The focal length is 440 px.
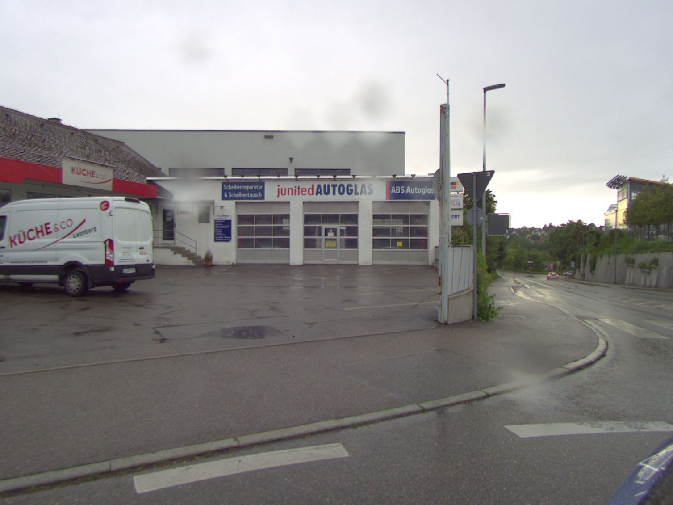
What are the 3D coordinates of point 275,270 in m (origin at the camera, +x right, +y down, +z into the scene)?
(-3.04, 0.85, 21.96)

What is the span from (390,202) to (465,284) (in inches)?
616

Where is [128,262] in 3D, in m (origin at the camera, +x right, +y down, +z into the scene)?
(-5.30, 0.24, 10.91)

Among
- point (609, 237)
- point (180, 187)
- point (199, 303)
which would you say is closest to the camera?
point (199, 303)

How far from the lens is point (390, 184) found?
974 inches

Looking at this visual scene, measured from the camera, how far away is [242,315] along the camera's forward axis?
8.40 meters

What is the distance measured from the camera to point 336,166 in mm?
39501

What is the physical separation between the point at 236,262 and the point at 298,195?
5.16 m

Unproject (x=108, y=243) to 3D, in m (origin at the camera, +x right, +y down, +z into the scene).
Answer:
(-5.55, -0.20, 10.34)

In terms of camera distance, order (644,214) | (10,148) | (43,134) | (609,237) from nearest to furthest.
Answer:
(10,148)
(43,134)
(644,214)
(609,237)

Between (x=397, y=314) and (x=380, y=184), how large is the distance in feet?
54.5

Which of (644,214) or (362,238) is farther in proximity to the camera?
(644,214)

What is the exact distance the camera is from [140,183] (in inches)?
856

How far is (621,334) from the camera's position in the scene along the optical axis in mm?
9819

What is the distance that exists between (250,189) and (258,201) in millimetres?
791

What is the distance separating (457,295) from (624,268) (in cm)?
5276

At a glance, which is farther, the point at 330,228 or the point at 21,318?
the point at 330,228

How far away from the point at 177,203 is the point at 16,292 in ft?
46.4

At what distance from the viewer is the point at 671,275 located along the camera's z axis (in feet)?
125

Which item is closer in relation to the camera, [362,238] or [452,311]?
[452,311]

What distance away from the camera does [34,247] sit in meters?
10.6

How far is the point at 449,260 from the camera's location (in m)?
8.73

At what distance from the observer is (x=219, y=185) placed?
2472 cm
